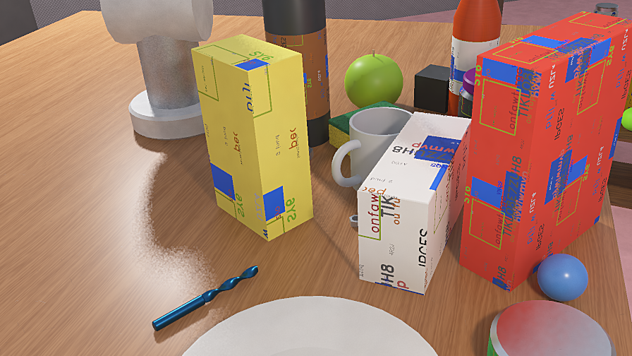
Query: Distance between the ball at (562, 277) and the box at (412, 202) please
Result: 13.7 cm
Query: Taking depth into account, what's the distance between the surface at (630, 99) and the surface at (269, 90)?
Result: 185.5 cm
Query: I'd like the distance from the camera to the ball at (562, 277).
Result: 47.8 cm
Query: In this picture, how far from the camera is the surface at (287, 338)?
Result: 47.1 cm
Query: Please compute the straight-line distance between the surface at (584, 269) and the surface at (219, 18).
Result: 105.0 cm
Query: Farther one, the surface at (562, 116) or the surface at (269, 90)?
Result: The surface at (269, 90)
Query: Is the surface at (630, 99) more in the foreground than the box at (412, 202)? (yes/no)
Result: No
